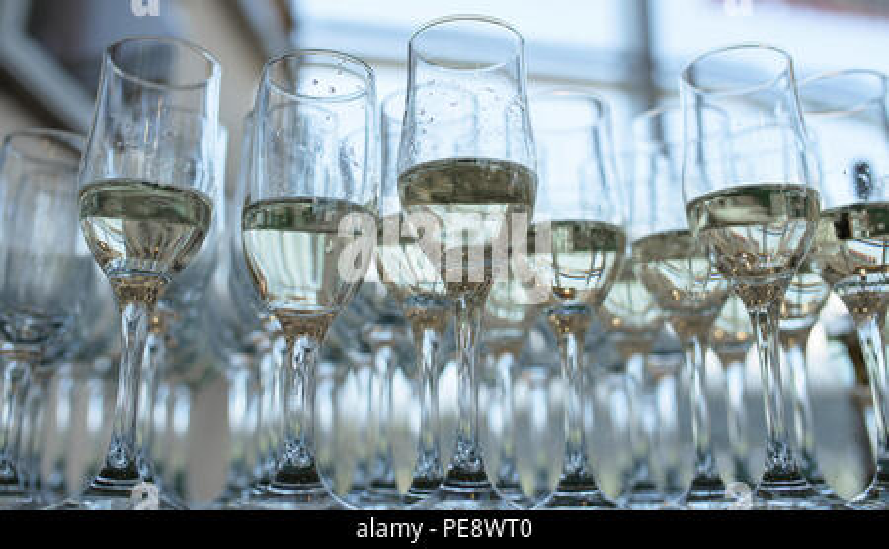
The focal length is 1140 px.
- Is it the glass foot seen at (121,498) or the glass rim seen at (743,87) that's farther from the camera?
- the glass rim
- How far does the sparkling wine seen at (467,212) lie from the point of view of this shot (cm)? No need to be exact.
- about 47cm
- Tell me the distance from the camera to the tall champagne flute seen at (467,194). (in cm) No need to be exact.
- about 48cm
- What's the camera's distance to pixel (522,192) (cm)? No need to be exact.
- about 48cm
